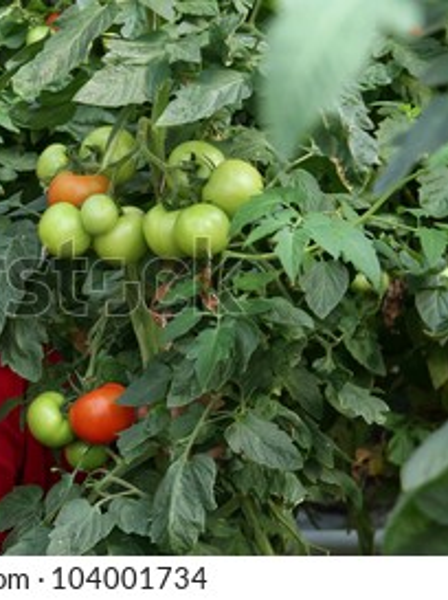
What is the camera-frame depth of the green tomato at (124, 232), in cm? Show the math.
Opposite edges: (121, 207), (121, 266)
Actual size across the line of sight ≈ 4.4 cm
Size in pixels = 266 − 207 = 59 px
Focal length ≈ 2310 px
Depth = focal length × actual size ÷ size in pixels = 2310 × 4.4 ÷ 59 = 172.3 cm
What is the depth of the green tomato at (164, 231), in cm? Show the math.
Opposite edges: (160, 204), (160, 258)
Actual size across the line of sight ≈ 4.0 cm
Size in pixels = 258 − 204 = 54 px
Depth = focal length × actual size ÷ size in pixels = 2310 × 4.0 ÷ 54 = 171.1 cm
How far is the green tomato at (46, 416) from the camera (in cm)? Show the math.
Opposite edges: (50, 391), (50, 448)
Actual size across the line of sight ≈ 4.6 cm
Size in pixels = 448 − 391 = 57 px
Depth = focal length × actual size ÷ size in pixels = 2310 × 4.6 ÷ 57 = 186.4 cm
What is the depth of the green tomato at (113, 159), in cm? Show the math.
Opposite edges: (90, 131), (134, 172)
Actual size across the line of sight ≈ 4.6 cm
Size in pixels = √((134 − 90)² + (172 − 131)²) = 60 px
Depth = focal length × actual size ÷ size in pixels = 2310 × 4.6 ÷ 60 = 177.1 cm
